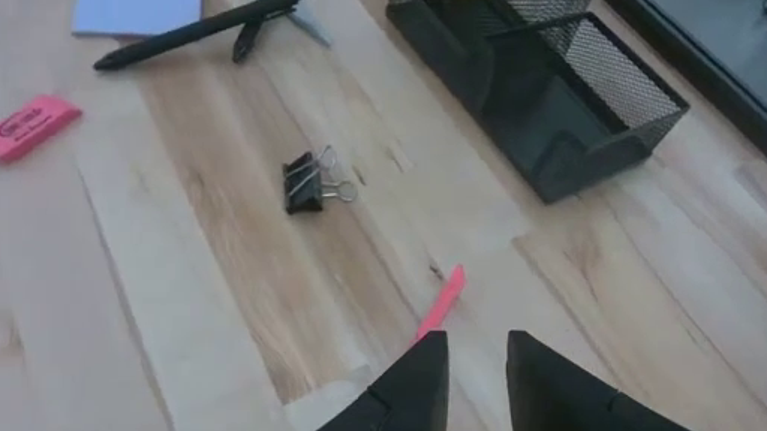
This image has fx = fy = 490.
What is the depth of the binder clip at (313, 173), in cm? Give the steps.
Actual size: about 3.2 cm
Edges: (307, 153), (323, 206)
Apparent size = sqrt((323 - 307)^2 + (206 - 153)^2) = 55 px
Distance = focal length * actual size / apparent size = 490 * 3.2 / 55 = 28.5 cm
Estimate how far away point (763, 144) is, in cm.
38.4
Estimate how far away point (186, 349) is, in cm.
22.5
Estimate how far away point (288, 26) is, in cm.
35.0
